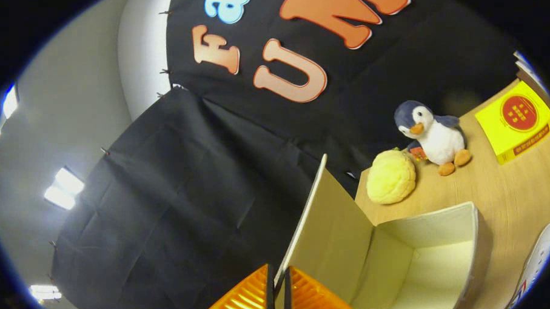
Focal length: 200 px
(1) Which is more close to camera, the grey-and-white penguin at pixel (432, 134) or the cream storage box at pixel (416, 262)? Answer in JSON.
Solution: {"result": "cream storage box"}
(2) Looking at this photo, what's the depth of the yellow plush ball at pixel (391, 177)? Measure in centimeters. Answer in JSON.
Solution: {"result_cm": 46.3}
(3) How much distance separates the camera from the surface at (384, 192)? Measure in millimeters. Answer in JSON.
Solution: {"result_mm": 482}
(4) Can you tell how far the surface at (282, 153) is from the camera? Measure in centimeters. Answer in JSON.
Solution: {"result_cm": 107.2}
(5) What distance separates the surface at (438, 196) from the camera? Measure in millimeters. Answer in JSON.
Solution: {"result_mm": 361}
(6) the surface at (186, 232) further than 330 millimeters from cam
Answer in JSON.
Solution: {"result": true}
